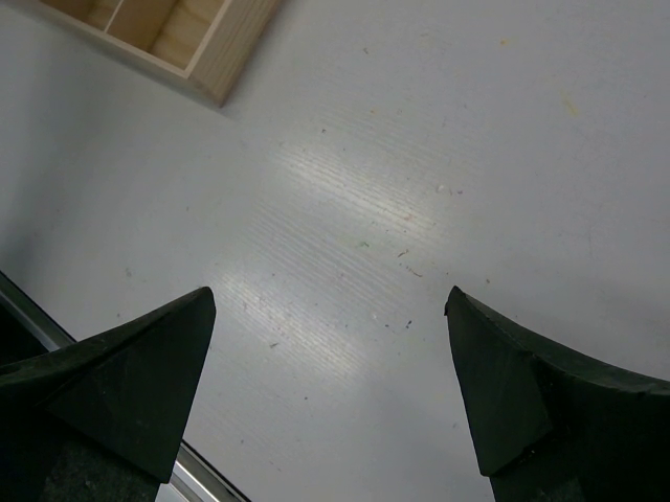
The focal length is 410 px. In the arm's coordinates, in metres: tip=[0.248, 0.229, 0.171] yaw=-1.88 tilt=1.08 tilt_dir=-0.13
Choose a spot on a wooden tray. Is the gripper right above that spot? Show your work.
Wooden tray: pixel (196, 62)
Where the gripper would land: (408, 311)
Offset right in the image ≈ -0.157 m
Offset up in the image ≈ 0.198 m
Image right, in the arm's axes = (cos(yaw), sin(yaw)) = (cos(-1.88), sin(-1.88)) = (-0.304, -0.953)
Image up, in the arm's axes = (-sin(yaw), cos(yaw)) = (0.953, -0.304)
Move = offset right × image right + offset up × image up = -0.157 × (-0.304, -0.953) + 0.198 × (0.953, -0.304) = (0.236, 0.089) m
Goal = tip + move = (0.248, 0.229) + (0.236, 0.089) = (0.484, 0.318) m
Distance to move = √(0.236² + 0.089²) = 0.252 m
Lined up (within 0.02 m)? 0.252 ≥ 0.02, so no
